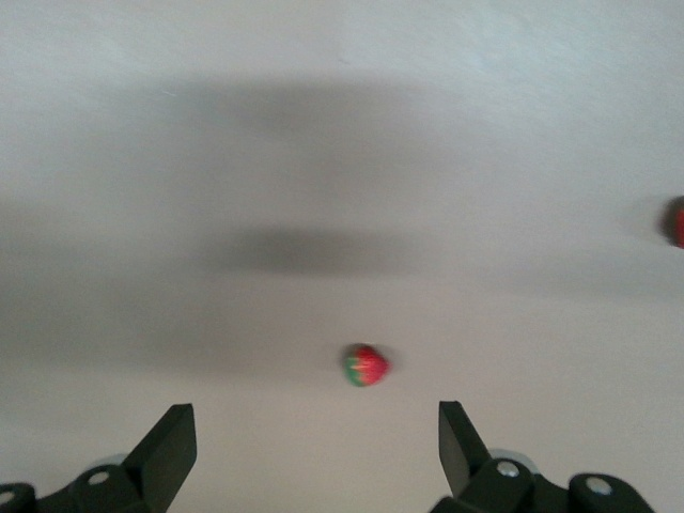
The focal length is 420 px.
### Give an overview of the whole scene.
A small red and green strawberry sits on a plain, pale surface, with part of another red object at the right edge. Two black gripper fingers reach in from the bottom corners, and soft grey shadows fall across the surface.

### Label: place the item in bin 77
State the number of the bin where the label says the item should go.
Bin 77

### depth from camera for the spot at (374,300)
Use inches.
Around 13.4 inches

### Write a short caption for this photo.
Strawberry on a pale surface near a gripper

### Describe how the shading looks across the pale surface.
Soft, blurry grey shadows spread across the surface, with a darker smudge above the middle.

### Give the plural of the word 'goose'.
Geese

